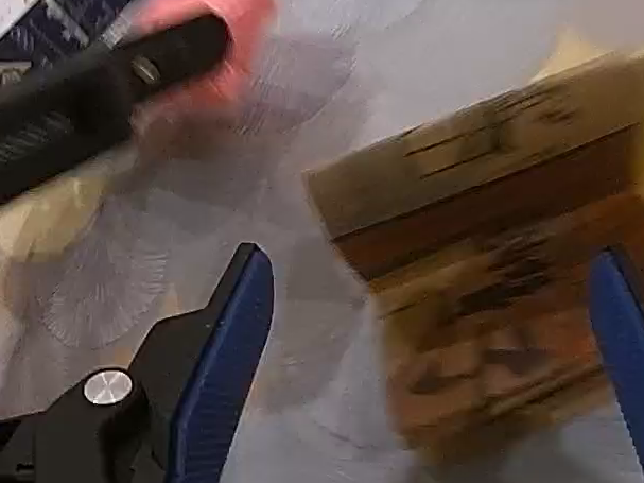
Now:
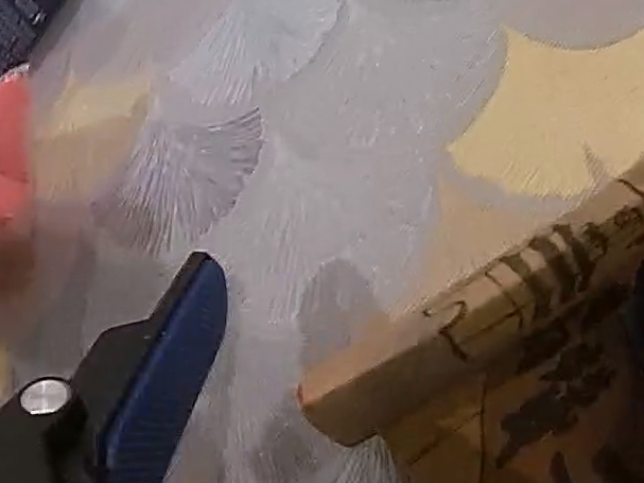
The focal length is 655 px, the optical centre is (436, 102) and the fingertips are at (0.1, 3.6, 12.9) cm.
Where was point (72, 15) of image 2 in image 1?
out of view
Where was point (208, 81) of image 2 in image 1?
[321, 15]
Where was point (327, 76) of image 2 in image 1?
[415, 32]
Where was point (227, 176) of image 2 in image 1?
[319, 90]
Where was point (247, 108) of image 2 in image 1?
[347, 42]
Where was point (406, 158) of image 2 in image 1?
[455, 105]
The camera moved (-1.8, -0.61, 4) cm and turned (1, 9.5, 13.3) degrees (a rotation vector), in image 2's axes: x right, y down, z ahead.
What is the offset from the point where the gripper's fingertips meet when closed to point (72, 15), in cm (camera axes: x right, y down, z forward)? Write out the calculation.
In image 1: out of view, so can't triangulate
Depth by eye ≈ 21.5 cm
Right of the camera ≈ -13.5 cm
Down from the camera ≈ -3.2 cm
Offset = (right, down, depth) - fingertips = (-13.5, -3.2, 21.5) - (0.1, 3.6, 12.9) = (-13.6, -6.8, 8.6) cm
Is that point where the fingertips would close? no
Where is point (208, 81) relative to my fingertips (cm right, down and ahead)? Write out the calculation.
In image 1: (321, 15)
Lens distortion: too large to triangulate
Depth by eye ≈ 17.9 cm
Right of the camera ≈ -6.5 cm
Down from the camera ≈ -0.6 cm
Offset = (right, down, depth) - fingertips = (-6.5, -0.6, 17.9) - (0.1, 3.6, 12.9) = (-6.6, -4.2, 5.0) cm
Is that point where the fingertips would close? no
